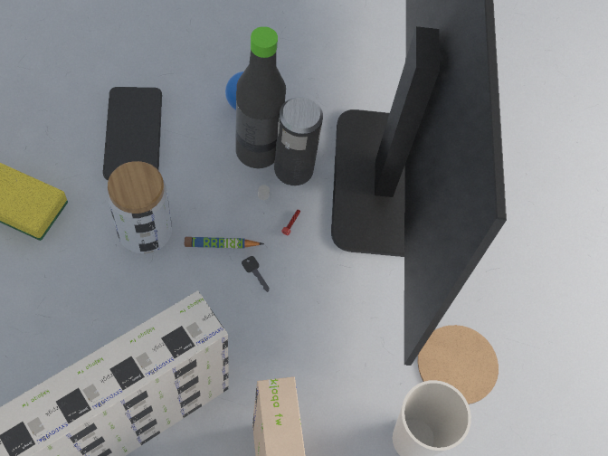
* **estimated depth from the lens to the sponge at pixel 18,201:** 100.5 cm
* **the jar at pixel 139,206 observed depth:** 91.1 cm
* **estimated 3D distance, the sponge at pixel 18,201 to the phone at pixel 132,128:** 18.0 cm
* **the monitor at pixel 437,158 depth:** 80.9 cm
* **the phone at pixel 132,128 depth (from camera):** 108.9 cm
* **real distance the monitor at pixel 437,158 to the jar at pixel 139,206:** 33.8 cm
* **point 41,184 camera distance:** 101.8 cm
